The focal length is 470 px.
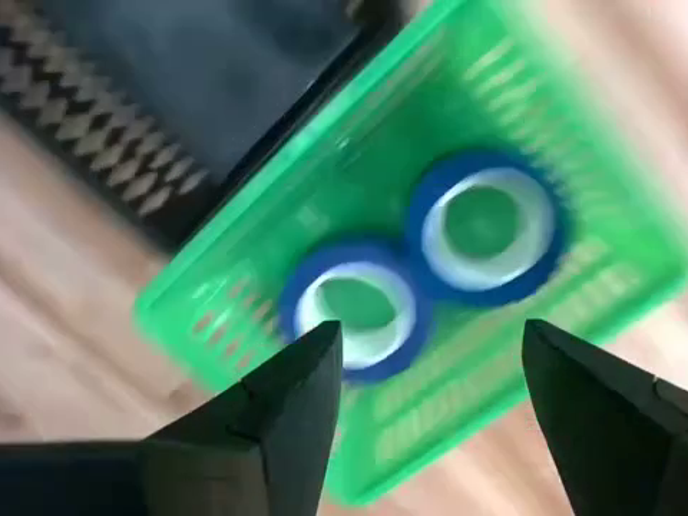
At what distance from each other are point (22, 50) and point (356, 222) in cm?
13.1

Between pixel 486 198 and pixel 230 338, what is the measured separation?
116 millimetres

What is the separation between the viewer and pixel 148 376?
0.241 m

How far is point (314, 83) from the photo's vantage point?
0.182 m

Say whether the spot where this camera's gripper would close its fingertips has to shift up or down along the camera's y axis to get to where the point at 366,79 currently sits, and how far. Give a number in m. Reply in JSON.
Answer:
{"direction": "up", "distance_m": 0.068}

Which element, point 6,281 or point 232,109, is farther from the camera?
point 6,281

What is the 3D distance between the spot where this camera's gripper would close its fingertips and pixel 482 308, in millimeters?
75

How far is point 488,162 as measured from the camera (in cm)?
15.8

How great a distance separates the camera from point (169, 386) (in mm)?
241

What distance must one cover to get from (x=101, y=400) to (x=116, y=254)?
8.2 cm

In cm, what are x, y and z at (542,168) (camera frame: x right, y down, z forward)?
(7.0, -3.2, 15.7)

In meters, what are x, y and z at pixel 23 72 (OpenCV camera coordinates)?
(-0.106, -0.062, 0.165)

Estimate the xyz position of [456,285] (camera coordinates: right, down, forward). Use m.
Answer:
(0.044, 0.011, 0.175)

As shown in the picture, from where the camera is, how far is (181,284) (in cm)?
16.6

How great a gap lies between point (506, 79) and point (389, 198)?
6.6 centimetres

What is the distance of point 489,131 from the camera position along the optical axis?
17.8 centimetres

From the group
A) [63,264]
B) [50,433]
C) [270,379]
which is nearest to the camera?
[270,379]

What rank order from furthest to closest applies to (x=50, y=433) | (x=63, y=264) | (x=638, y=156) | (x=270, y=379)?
(x=50, y=433)
(x=63, y=264)
(x=638, y=156)
(x=270, y=379)

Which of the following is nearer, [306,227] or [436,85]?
[436,85]

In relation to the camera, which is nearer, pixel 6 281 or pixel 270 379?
pixel 270 379

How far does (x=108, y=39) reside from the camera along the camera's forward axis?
0.191 meters

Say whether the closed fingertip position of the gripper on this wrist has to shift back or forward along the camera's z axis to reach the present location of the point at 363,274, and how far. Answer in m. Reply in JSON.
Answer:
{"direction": "forward", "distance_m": 0.071}

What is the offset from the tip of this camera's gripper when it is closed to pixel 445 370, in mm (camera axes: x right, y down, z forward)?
(19, 28, 81)

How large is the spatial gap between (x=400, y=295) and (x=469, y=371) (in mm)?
41

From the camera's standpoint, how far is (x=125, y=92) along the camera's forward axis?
0.195 metres

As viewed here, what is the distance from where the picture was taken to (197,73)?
0.189 metres

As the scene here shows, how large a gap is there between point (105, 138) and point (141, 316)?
0.065m
